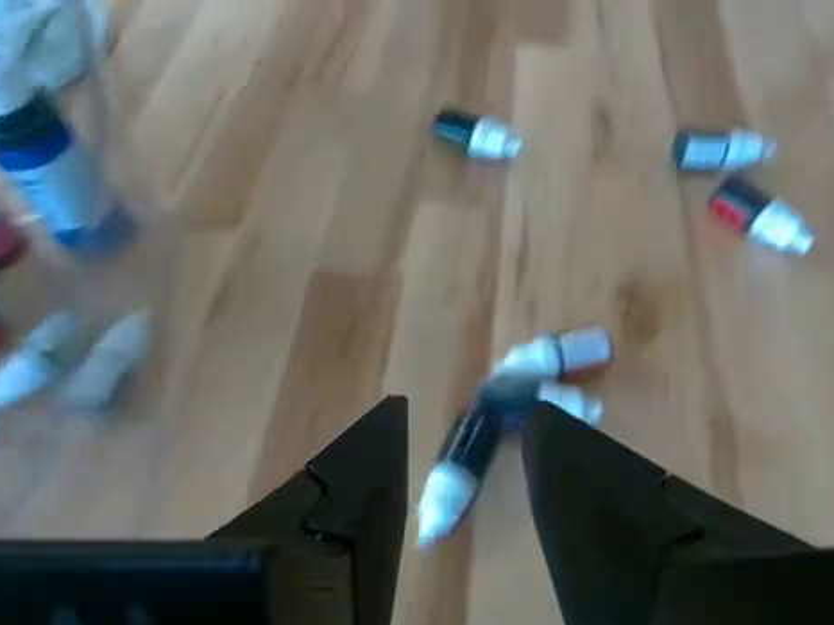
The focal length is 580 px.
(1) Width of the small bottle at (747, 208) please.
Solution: roughly 21 millimeters
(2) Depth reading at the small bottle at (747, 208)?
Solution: roughly 277 millimeters
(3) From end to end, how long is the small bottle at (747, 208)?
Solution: roughly 49 millimeters
